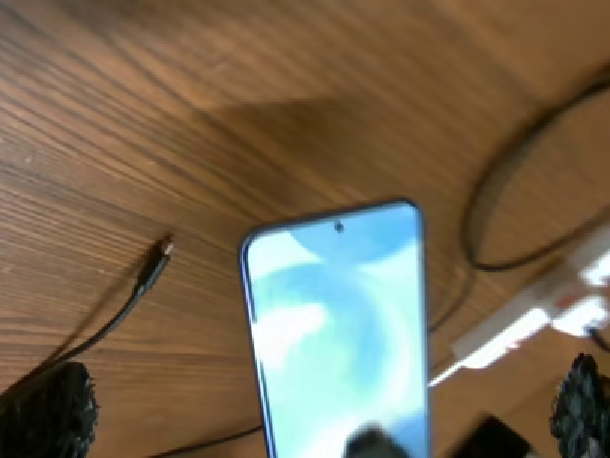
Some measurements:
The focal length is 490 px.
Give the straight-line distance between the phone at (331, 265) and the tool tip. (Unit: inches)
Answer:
The fingertips are 3.6 in from the phone.
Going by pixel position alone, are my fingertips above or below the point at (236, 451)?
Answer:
In the image, the fingertips are above the point at (236, 451).
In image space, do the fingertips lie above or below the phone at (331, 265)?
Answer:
In the image, the fingertips are below the phone at (331, 265).
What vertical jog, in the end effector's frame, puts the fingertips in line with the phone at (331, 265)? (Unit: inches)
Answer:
It's 1.0 in down in the gripper's frame.
